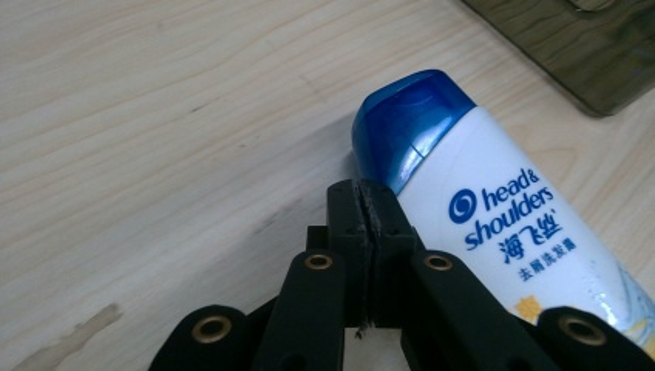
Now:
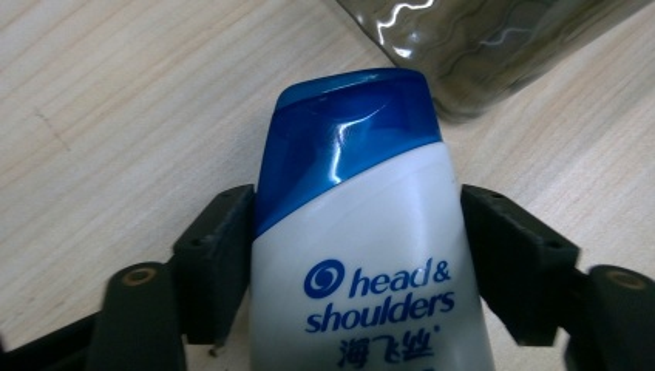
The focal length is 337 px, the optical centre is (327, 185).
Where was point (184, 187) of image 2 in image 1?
hidden
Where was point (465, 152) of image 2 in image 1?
[608, 137]
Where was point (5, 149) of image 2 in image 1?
[278, 96]
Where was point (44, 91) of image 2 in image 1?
[306, 65]
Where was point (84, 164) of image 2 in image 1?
[336, 112]
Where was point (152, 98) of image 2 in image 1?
[383, 78]
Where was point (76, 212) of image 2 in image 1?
[331, 143]
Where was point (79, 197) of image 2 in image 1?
[333, 133]
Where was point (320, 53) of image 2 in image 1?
[495, 67]
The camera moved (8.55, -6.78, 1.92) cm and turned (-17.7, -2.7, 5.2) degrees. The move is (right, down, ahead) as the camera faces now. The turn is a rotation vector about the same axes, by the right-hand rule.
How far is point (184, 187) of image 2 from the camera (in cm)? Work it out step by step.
Same point in image 1: hidden, so can't triangulate
Depth by eye ≈ 10.9 cm
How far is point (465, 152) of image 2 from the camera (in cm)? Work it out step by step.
Same point in image 1: (608, 137)
Lens distortion: small
With the camera's turn undone = (608, 137) rotated by (17.7, 2.7, -5.2) degrees = (660, -15)
Disparity in x = 660 − 465 = 195 px
Pixels from centre = 660 − 327 = 333 px
Depth = (focal length × move right − pixels from centre × move ahead) ÷ disparity = (337 × 8.55 − 333 × 1.92) ÷ 195 = (2881.35 − 639.36) ÷ 195 = 2241.99 ÷ 195 = 11.5 cm
